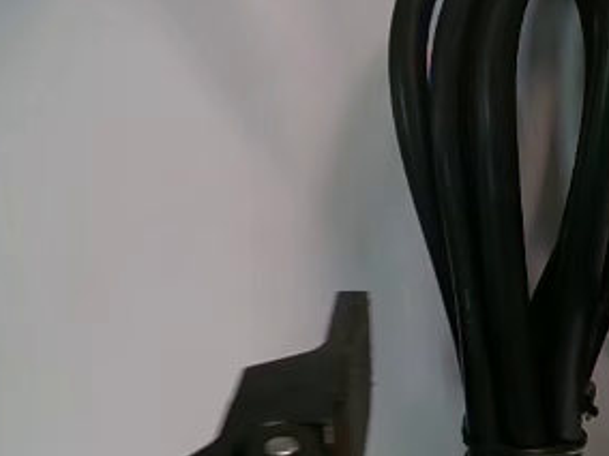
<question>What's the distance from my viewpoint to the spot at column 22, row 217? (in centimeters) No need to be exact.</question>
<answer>approx. 26 cm</answer>
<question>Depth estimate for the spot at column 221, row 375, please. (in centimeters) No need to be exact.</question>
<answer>approx. 23 cm</answer>
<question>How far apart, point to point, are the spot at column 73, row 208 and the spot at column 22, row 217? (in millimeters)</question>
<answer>approx. 20 mm</answer>
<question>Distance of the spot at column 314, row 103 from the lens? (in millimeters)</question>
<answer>approx. 204 mm</answer>
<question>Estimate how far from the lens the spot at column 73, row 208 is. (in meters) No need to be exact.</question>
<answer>approx. 0.25 m</answer>
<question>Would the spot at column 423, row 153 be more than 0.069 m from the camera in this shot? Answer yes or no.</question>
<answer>yes</answer>
